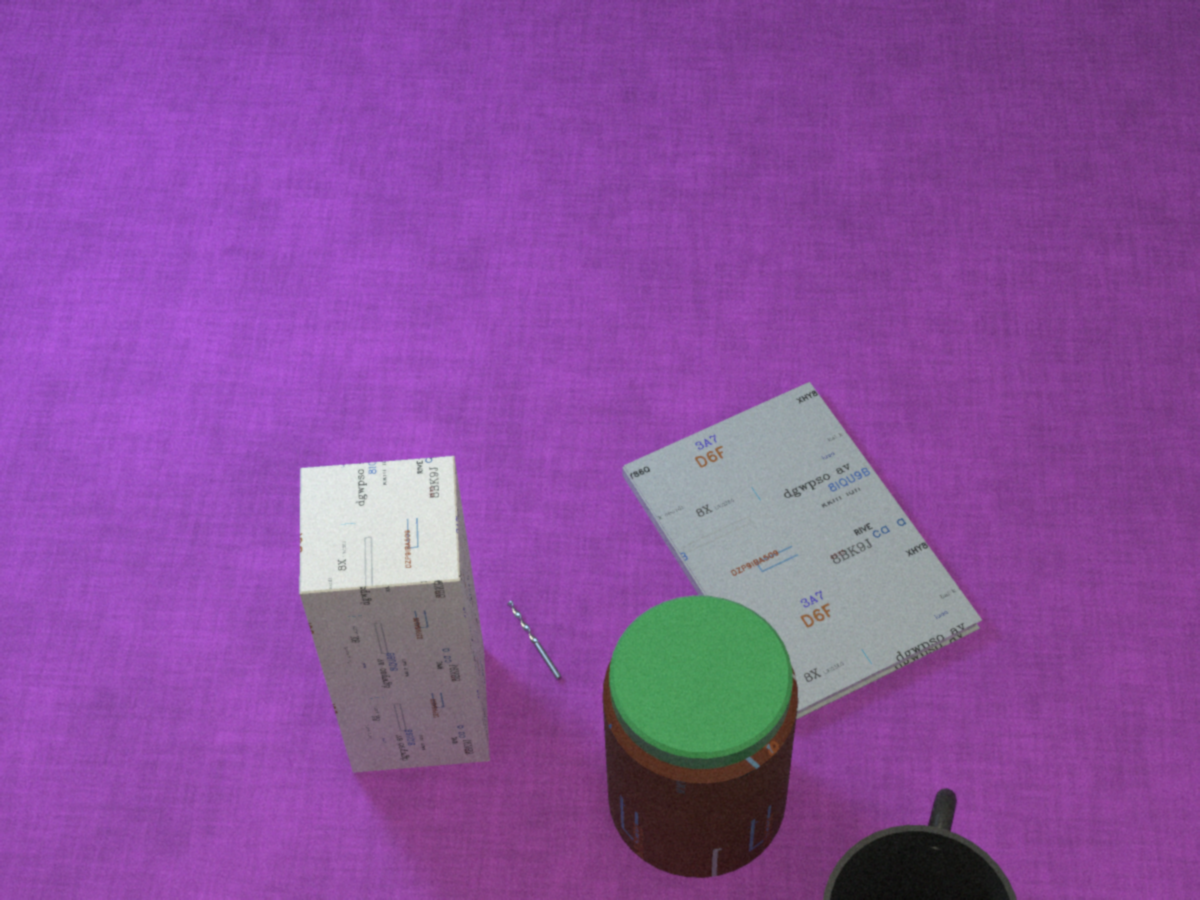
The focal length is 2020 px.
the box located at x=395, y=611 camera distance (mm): 901
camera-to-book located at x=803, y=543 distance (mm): 1092
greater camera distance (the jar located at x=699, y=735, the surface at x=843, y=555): surface at x=843, y=555
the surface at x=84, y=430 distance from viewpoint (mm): 1159
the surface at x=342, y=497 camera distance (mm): 909
